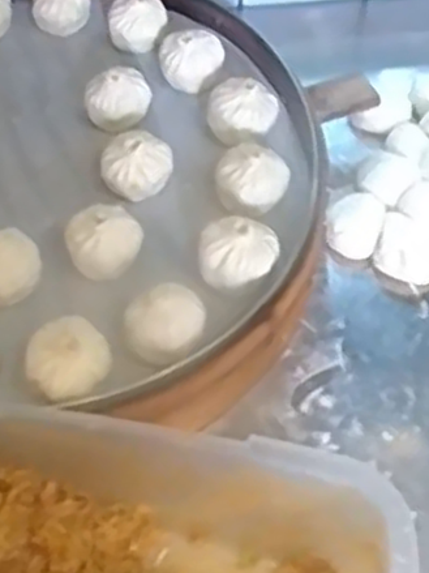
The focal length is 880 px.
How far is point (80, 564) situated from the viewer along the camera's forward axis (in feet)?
2.010

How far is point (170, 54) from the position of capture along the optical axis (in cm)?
79.2

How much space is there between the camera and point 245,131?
0.766m

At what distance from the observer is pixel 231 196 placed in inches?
28.89

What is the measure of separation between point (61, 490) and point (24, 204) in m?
0.259

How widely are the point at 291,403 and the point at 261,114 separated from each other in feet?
0.812

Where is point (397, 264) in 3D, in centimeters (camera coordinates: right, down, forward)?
(16.2, -2.2, 80.3)

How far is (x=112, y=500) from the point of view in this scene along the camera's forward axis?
2.123 ft

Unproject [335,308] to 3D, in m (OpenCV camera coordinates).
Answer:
(0.106, 0.017, 0.793)

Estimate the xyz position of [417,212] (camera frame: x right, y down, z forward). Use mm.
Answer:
(187, -70, 824)

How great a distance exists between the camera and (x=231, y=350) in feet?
2.185

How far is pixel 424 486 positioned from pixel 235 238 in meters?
0.233

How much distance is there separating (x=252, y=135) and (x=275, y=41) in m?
0.311

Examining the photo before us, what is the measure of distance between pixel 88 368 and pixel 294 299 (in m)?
0.171

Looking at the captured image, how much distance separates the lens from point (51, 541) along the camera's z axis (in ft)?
1.992

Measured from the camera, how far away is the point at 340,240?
818 millimetres

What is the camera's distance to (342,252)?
818 mm
